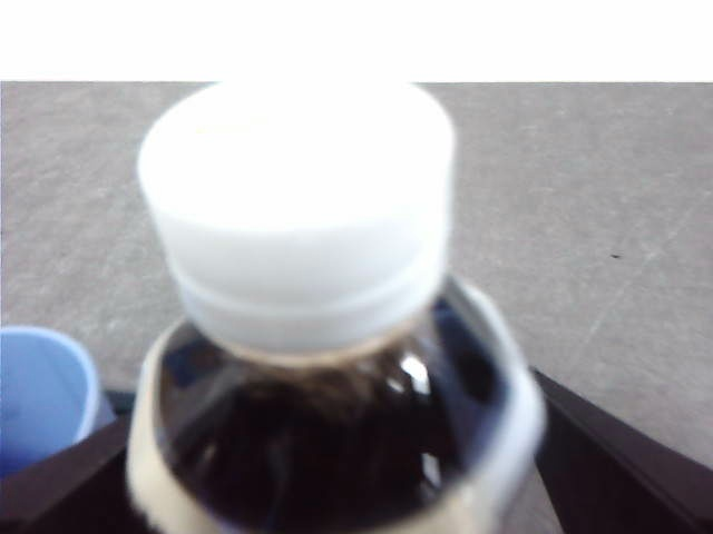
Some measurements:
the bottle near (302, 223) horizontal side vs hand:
Left.
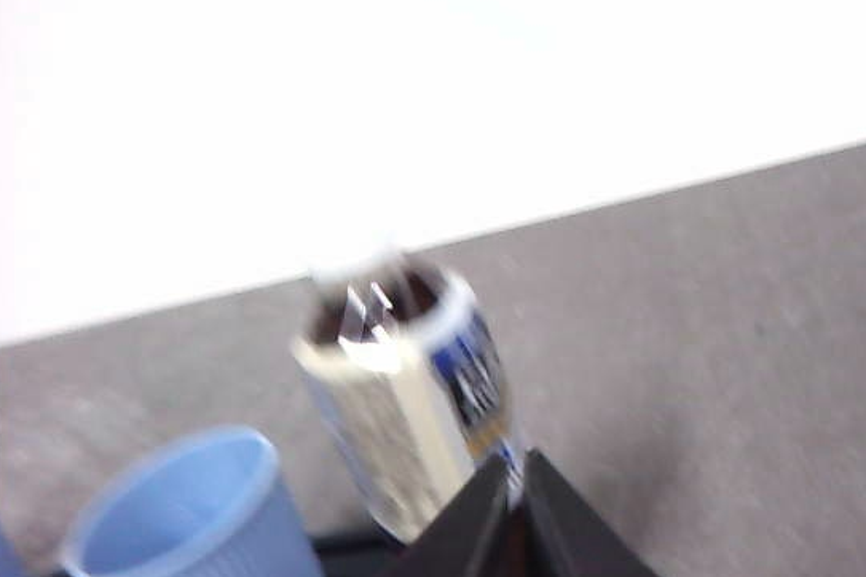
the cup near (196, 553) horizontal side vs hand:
Left.
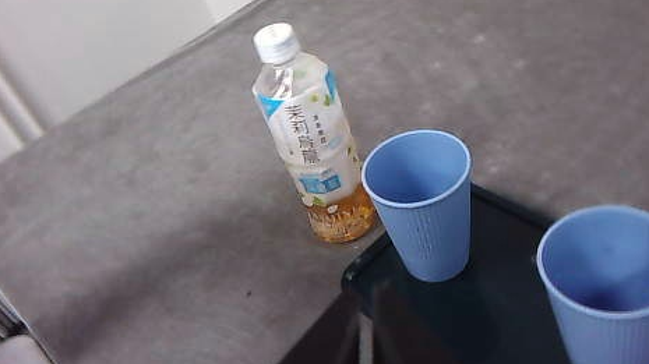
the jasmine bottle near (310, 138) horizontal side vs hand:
Left.
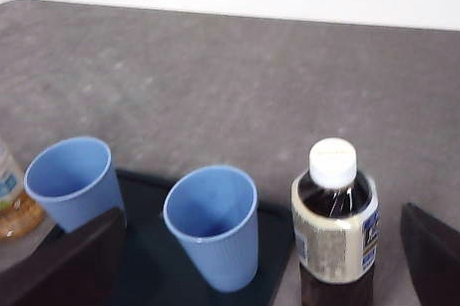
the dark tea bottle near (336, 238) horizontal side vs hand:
Right.
